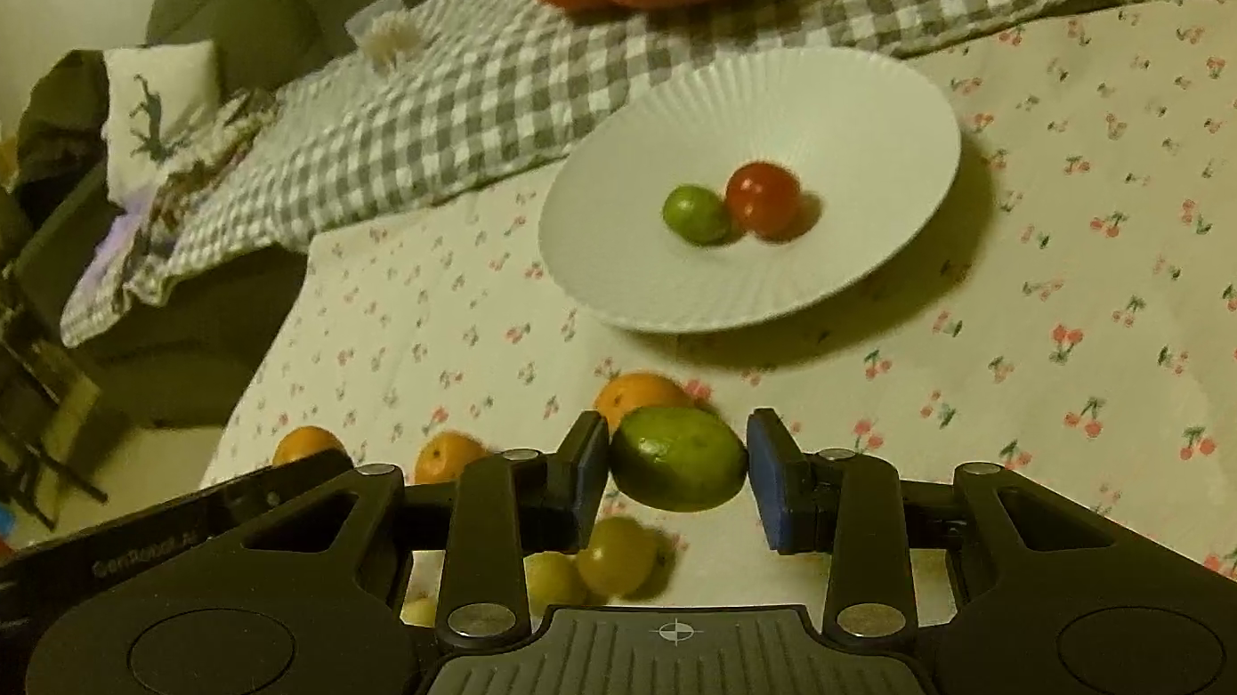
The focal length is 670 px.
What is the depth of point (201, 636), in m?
0.044
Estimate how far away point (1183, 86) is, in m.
0.274
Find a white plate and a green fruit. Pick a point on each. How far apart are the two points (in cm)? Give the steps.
White plate: at (862, 126), depth ≈ 32.6 cm
Green fruit: at (669, 456), depth ≈ 12.6 cm
Difference across the image ≈ 14.4 cm
Depth difference = 32.6 − 12.6 = 20.0 cm
Total distance = √(difference across the image² + depth difference²) = √(14.4² + 20.0²) = 24.6 cm
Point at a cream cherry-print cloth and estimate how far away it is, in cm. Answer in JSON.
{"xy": [1139, 308], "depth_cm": 20.9}
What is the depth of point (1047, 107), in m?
0.311
